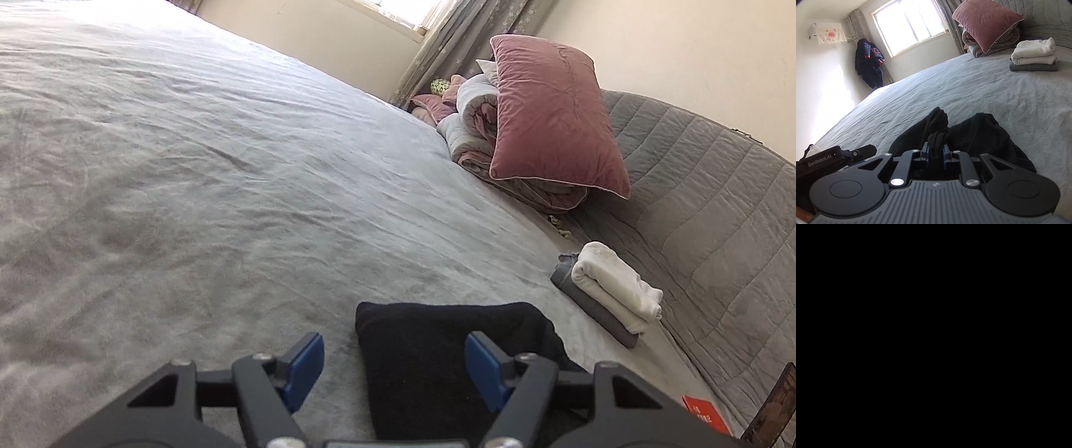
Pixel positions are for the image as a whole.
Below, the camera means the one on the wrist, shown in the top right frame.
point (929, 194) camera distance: 48 mm
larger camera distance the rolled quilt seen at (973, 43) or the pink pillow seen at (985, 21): the rolled quilt
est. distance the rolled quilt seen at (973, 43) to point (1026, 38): 469 mm
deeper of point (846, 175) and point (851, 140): point (851, 140)
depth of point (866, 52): 2113 mm
